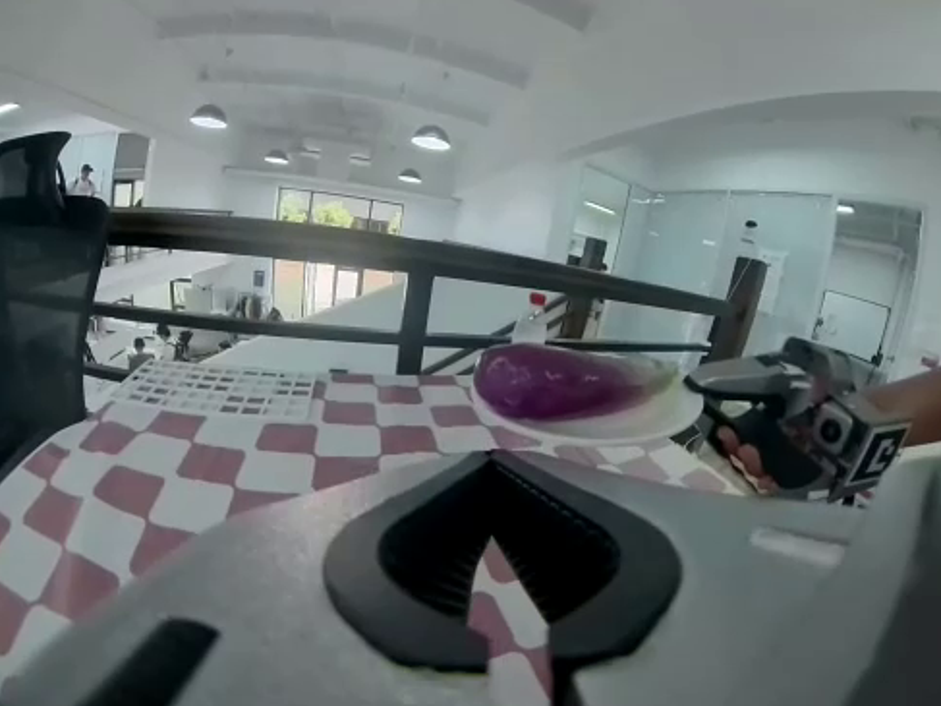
Q1. Could you tell me the width of the eggplant, in cm? Leave out the unit.
A1. 3.7

